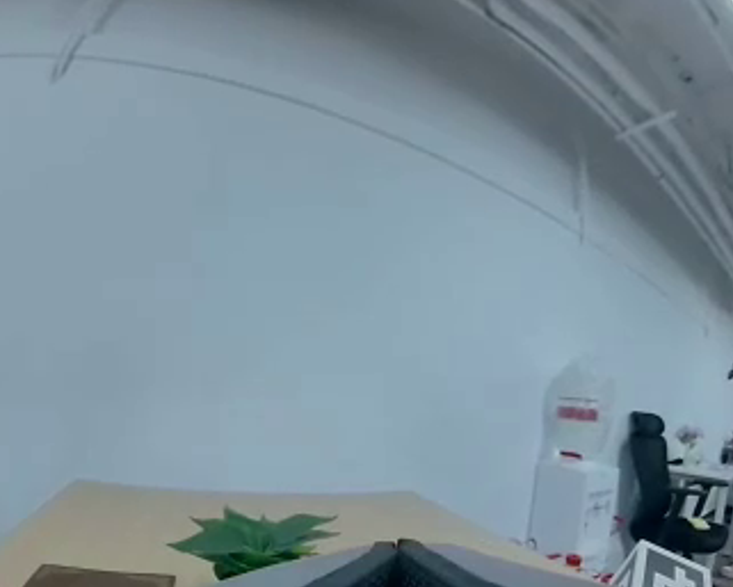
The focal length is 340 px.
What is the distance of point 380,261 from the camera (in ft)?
4.175

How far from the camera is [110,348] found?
0.869 metres

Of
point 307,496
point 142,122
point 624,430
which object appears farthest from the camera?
point 624,430

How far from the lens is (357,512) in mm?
786

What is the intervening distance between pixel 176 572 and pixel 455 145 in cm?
177.4

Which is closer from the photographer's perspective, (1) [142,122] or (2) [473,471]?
(1) [142,122]

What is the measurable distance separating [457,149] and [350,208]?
674 mm

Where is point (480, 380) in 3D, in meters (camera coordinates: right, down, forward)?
(0.472, 0.347, 1.338)

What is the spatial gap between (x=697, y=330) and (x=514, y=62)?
2868 mm

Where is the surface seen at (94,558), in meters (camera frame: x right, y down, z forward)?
(-0.415, 0.365, 0.337)

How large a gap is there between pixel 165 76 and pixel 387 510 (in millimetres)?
1648

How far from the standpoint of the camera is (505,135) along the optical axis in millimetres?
1761

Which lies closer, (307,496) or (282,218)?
(307,496)

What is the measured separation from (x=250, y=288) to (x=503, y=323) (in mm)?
1050

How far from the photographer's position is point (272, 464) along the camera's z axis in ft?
3.140

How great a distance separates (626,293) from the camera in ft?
6.492

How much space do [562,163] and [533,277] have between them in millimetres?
900

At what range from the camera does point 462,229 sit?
57.99 inches

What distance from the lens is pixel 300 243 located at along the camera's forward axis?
1.169 m

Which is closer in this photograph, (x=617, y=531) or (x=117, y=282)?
(x=117, y=282)

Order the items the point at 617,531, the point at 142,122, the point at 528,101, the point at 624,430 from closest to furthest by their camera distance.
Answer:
the point at 142,122, the point at 617,531, the point at 624,430, the point at 528,101

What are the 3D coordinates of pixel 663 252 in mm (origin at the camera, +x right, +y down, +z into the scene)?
(2453, -461, 2387)

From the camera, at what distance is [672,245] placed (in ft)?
8.306
